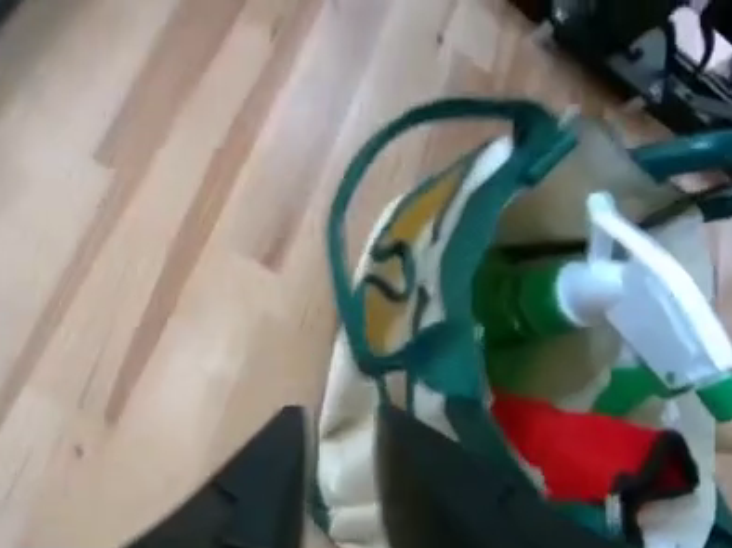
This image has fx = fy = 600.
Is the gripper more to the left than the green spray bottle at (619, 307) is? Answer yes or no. Yes.
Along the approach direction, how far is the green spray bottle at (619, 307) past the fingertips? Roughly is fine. Close to 12 centimetres.
